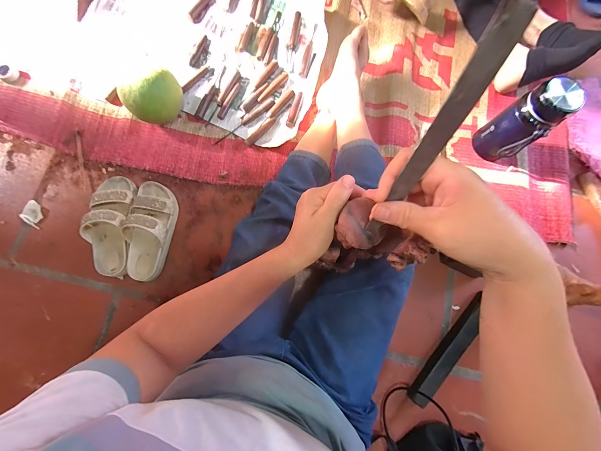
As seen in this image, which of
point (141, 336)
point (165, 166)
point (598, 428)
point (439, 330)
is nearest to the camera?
point (598, 428)

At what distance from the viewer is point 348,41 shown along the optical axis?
0.61m

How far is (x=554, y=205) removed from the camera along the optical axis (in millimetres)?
683

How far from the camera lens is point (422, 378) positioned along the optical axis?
587 millimetres

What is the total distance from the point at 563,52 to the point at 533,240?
30.95 inches

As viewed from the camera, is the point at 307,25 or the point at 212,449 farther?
the point at 307,25

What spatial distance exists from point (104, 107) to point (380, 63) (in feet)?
2.51

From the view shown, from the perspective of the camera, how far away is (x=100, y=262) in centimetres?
60.8

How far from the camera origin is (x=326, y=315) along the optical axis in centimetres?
45.0

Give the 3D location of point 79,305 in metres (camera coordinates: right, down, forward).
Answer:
(-0.504, 0.182, 0.612)

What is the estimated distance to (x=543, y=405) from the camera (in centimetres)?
21.1

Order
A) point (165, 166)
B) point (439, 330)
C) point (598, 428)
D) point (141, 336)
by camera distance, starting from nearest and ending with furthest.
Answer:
1. point (598, 428)
2. point (141, 336)
3. point (439, 330)
4. point (165, 166)

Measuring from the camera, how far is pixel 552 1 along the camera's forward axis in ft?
2.75

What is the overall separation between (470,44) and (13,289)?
1348 millimetres

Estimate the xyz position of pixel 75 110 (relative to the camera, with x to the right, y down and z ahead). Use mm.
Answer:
(-583, -298, 693)

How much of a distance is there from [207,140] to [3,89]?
551mm

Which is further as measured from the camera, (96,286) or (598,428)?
(96,286)

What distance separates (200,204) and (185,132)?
208 millimetres

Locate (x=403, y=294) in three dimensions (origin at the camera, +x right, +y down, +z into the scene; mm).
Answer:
(172, 116, 448)

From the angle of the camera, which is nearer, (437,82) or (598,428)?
(598,428)

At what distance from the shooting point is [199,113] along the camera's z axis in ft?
2.31

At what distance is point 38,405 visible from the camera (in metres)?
0.20

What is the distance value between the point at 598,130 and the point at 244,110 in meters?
0.97
